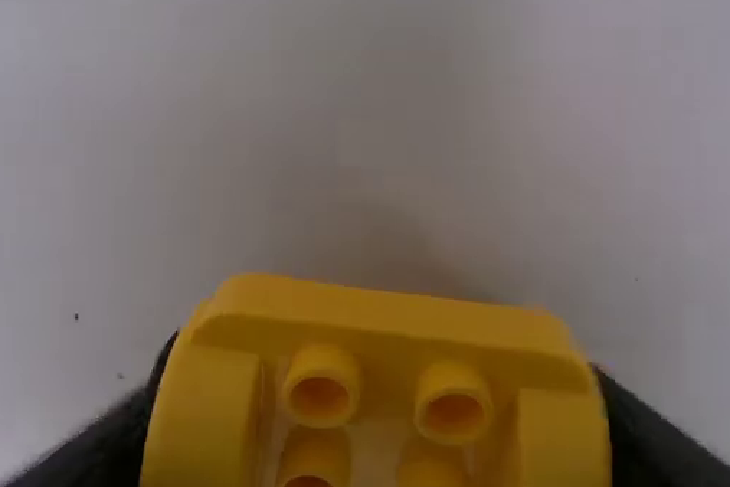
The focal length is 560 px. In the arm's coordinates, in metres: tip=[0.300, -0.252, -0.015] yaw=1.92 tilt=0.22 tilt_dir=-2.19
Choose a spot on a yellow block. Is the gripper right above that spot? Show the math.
Yellow block: pixel (383, 311)
Where the gripper would land: (376, 398)
Error right in the image ≈ 0.003 m
Error up in the image ≈ 0.023 m
Image right, in the arm's axes = (cos(yaw), sin(yaw)) = (cos(1.92), sin(1.92)) = (-0.342, 0.940)
Image up, in the arm's axes = (-sin(yaw), cos(yaw)) = (-0.940, -0.342)
Move = error right × image right + error up × image up = 0.003 × (-0.342, 0.940) + 0.023 × (-0.940, -0.342) = (-0.023, -0.005) m
Target = tip + move = (0.300, -0.252) + (-0.023, -0.005) = (0.277, -0.257) m
Distance to move = √((-0.023)² + (-0.005)²) = 0.024 m
Lined up (within 0.02 m)? 0.024 ≥ 0.02, so no
